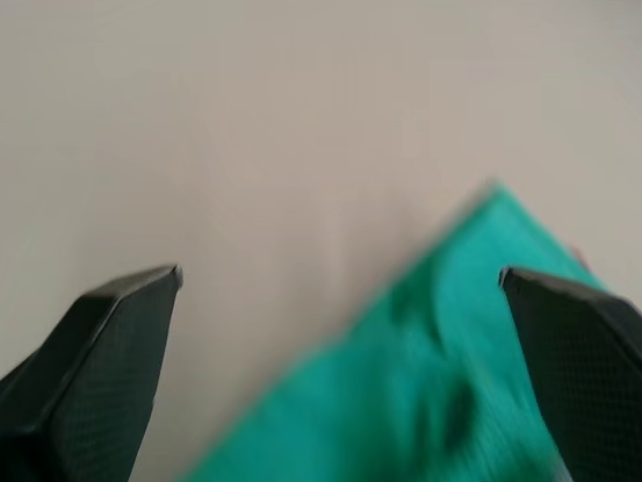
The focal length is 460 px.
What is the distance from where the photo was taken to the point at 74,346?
0.205 feet

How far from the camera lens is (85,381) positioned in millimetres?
60

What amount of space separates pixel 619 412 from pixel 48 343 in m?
0.080

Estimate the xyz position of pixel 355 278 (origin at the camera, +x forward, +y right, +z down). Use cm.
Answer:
(19.6, 1.5, 1.6)

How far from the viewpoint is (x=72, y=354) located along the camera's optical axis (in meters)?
0.061

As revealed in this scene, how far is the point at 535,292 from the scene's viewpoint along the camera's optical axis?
8.9 centimetres

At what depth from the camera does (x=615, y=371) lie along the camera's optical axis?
6.4 cm

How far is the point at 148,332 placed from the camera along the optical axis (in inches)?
3.29

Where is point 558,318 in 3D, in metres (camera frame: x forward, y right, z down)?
(0.080, 0.042, 0.014)

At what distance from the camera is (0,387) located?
0.060m

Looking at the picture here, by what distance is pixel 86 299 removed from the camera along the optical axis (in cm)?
7.3

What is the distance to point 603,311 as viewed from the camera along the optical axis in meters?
0.069

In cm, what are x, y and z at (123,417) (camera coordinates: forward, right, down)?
(7.1, -3.1, 2.7)
